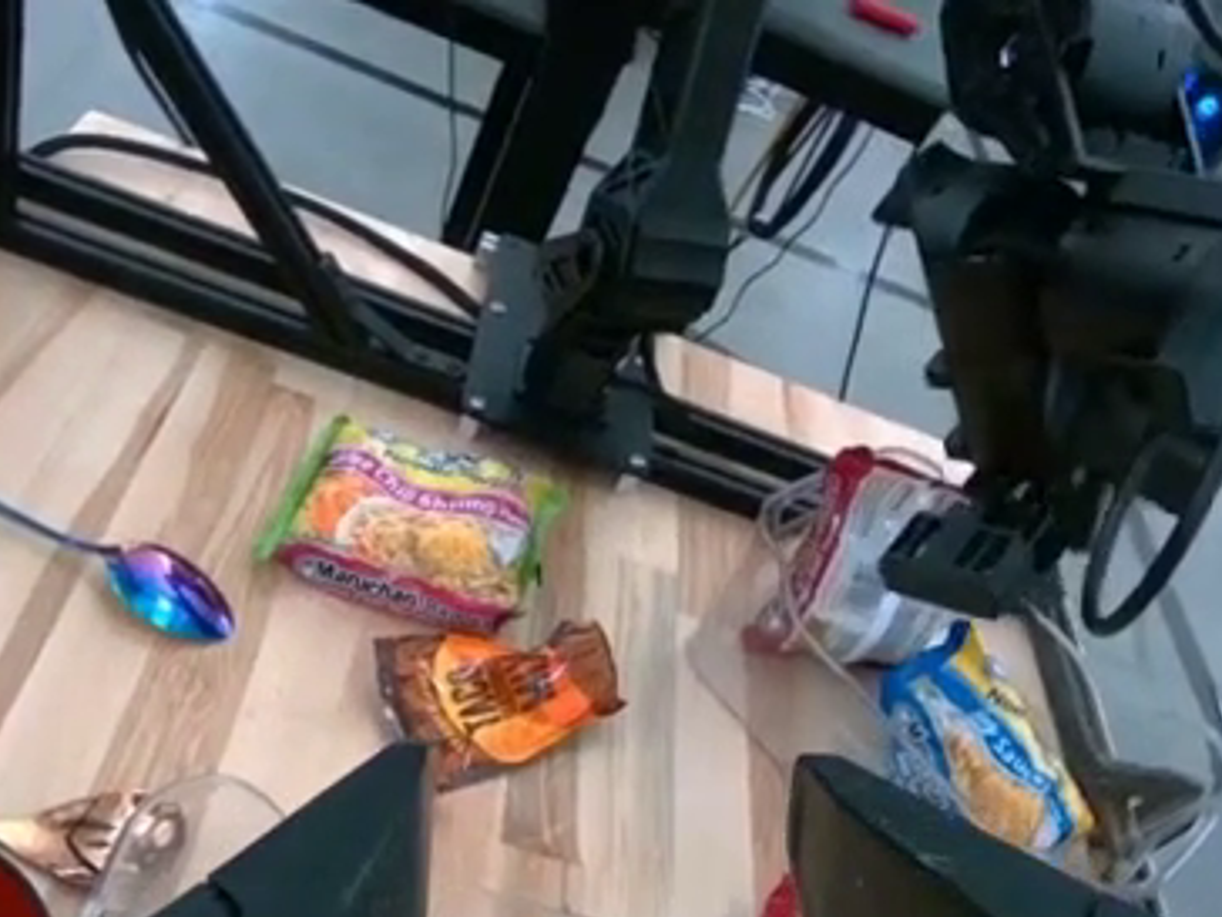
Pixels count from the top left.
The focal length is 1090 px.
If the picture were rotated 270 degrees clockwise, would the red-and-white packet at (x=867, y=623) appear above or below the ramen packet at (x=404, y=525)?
above
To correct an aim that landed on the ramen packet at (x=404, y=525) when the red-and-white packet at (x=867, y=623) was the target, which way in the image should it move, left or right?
right
